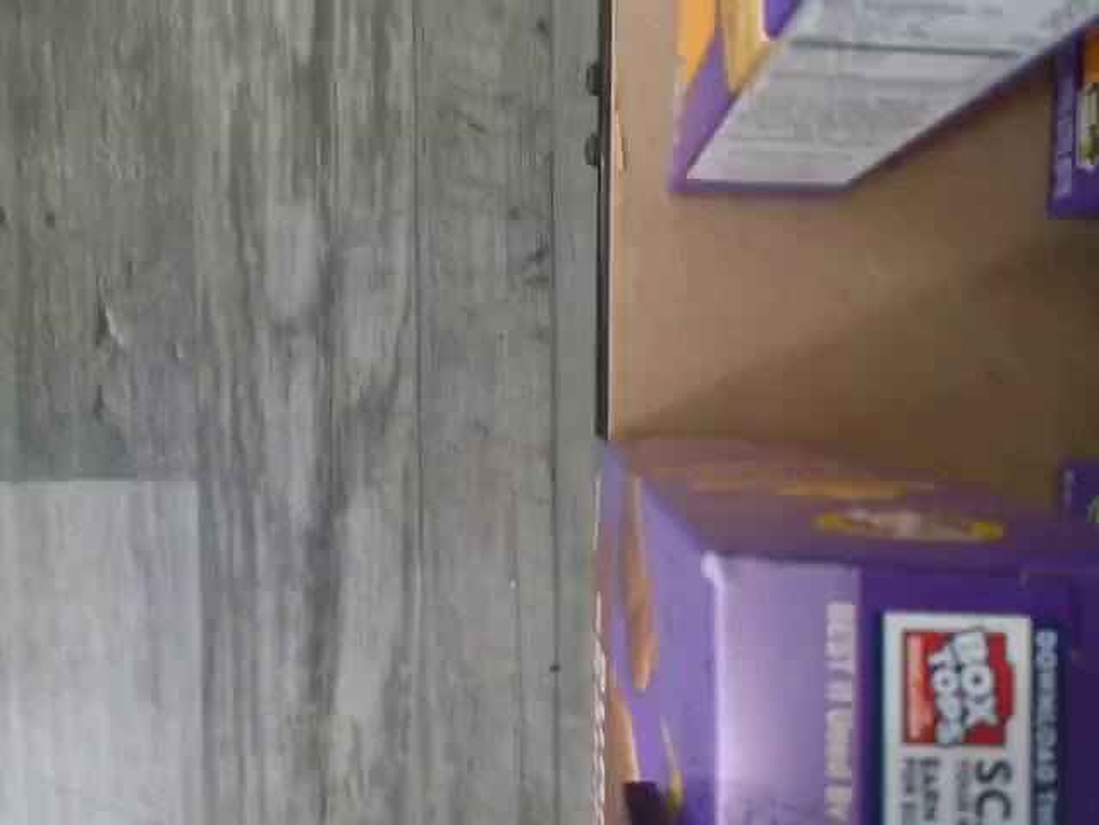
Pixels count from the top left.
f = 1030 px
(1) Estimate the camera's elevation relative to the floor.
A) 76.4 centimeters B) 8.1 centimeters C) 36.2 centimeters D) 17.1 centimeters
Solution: C
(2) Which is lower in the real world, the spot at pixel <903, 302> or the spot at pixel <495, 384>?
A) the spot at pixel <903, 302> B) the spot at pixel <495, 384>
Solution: B
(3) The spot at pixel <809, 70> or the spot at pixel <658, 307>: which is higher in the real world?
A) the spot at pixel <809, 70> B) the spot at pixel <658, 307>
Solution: A
